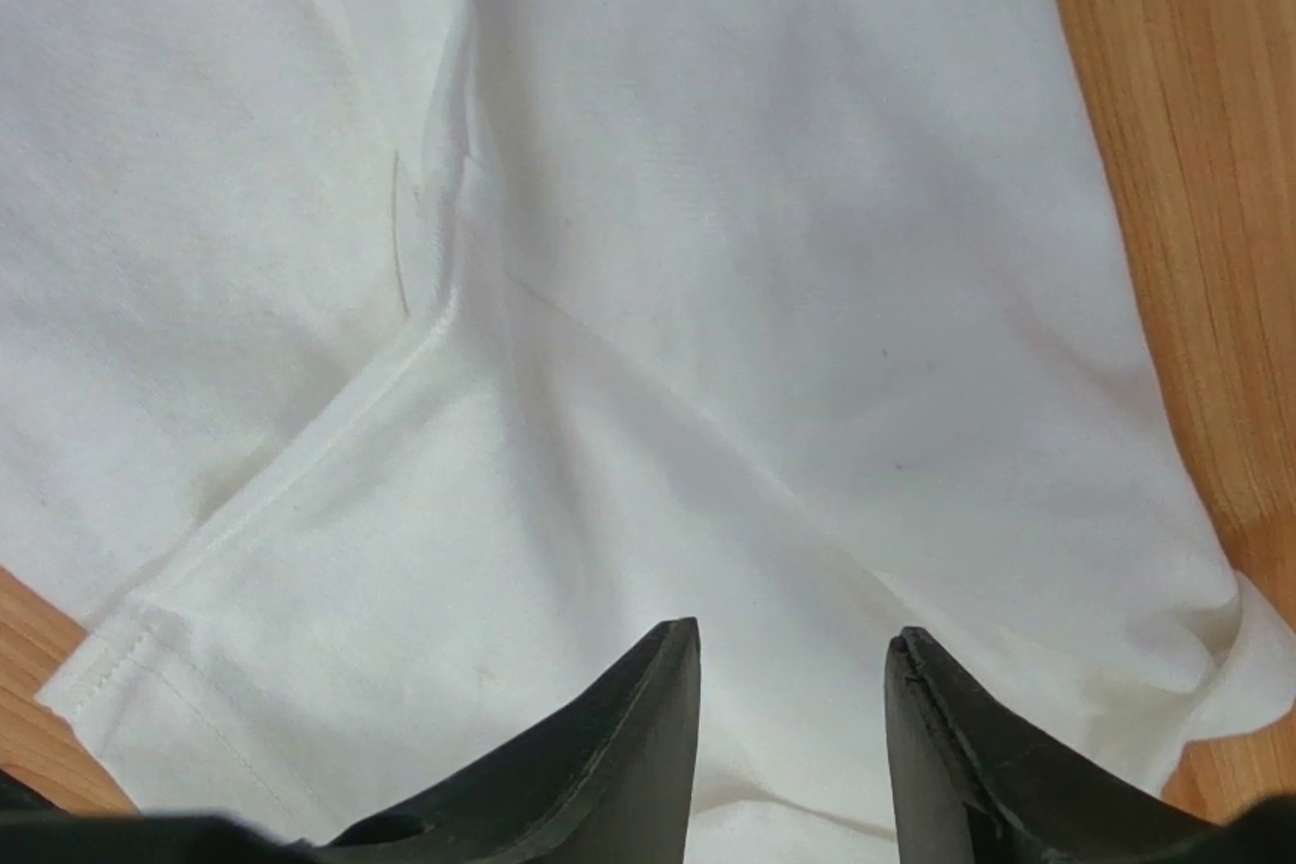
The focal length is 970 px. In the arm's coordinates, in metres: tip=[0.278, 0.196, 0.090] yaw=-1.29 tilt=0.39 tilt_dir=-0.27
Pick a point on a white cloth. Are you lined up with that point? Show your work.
White cloth: at (755, 399)
Going straight down, the gripper lands at: (721, 435)
Error right in the picture ≈ 0.008 m
Error up in the picture ≈ 0.008 m
Picture right, in the arm's axes = (cos(yaw), sin(yaw)) = (cos(-1.29), sin(-1.29)) = (0.277, -0.961)
Picture up, in the arm's axes = (-sin(yaw), cos(yaw)) = (0.961, 0.277)
Move = error right · picture right + error up · picture up = 0.008 · (0.277, -0.961) + 0.008 · (0.961, 0.277) = (0.010, -0.005) m
Goal = tip + move = (0.278, 0.196) + (0.010, -0.005) = (0.288, 0.191) m
Length of the move = √(0.010² + (-0.005)²) = 0.011 m
Lined up (within 0.02 m)? 0.011 < 0.02, so yes
